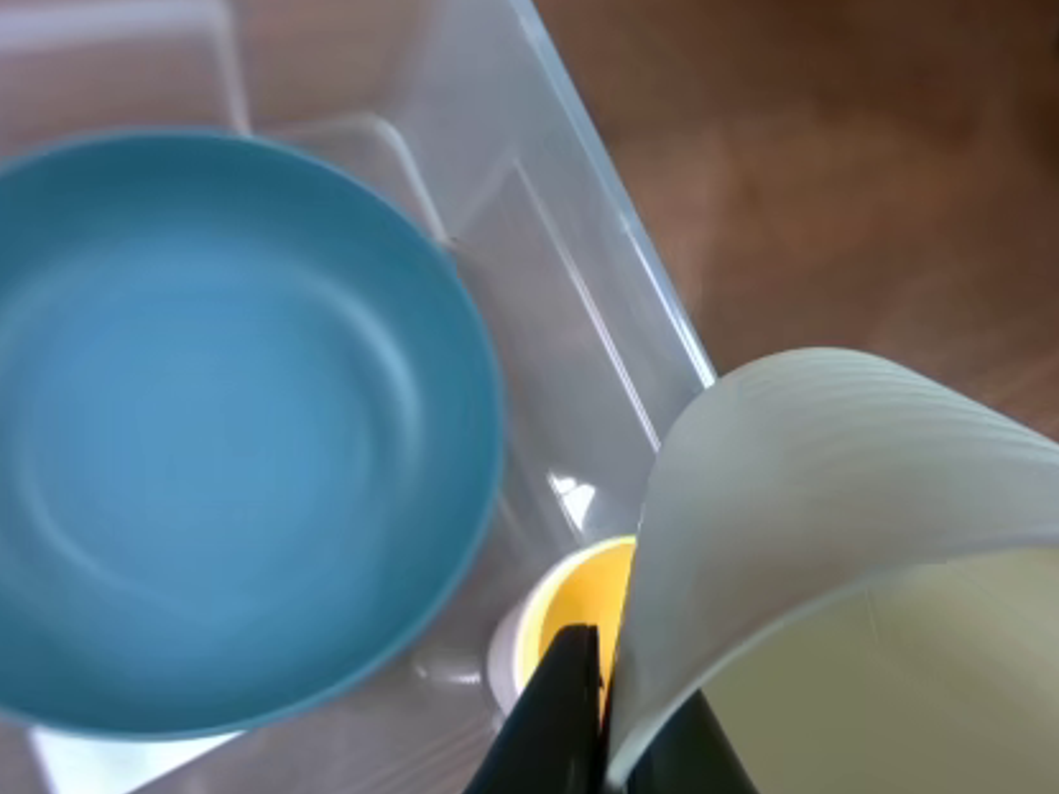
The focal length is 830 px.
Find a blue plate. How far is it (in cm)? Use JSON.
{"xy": [156, 432], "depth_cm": 30.6}
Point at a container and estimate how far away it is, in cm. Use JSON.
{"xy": [327, 29], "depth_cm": 41.3}
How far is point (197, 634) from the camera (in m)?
0.29
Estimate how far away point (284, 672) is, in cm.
27.5
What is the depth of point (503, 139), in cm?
33.0
